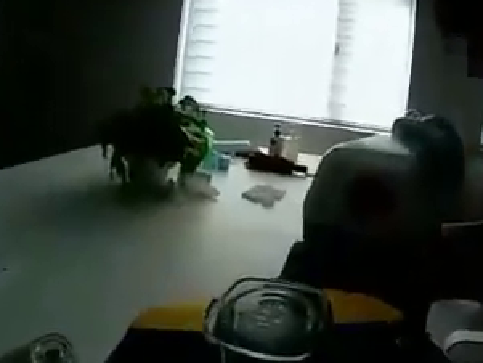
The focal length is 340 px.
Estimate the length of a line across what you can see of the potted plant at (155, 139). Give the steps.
Physical span ≈ 33.2 cm
Endpoints: (155, 87), (155, 185)
Apparent span = 185 − 87 = 98 px
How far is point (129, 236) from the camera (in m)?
0.75
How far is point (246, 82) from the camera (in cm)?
252.7
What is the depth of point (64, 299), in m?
0.48
